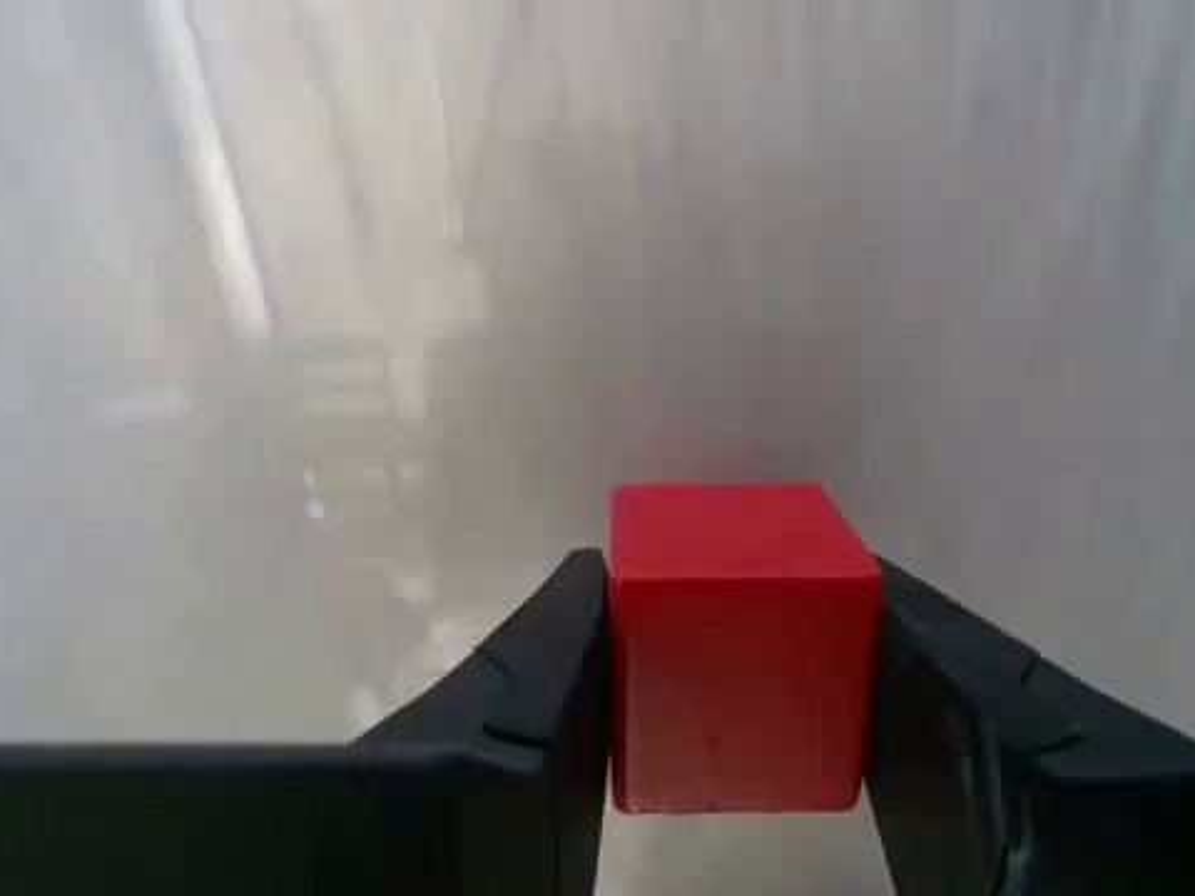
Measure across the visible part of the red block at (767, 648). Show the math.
Actual size: about 2.8 cm
Edge pixels: (613, 648), (872, 648)
Size in the image = 872 - 613 = 259 px
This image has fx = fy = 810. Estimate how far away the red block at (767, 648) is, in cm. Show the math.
Distance = focal length * actual size / size in the image = 810 * 2.8 / 259 = 8.8 cm
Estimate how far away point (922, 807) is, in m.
0.076
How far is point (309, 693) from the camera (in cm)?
13.0
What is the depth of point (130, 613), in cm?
12.3
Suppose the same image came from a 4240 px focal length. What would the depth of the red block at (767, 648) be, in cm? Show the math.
Distance = focal length * actual size / size in the image = 4240 * 2.8 / 259 = 45.8 cm
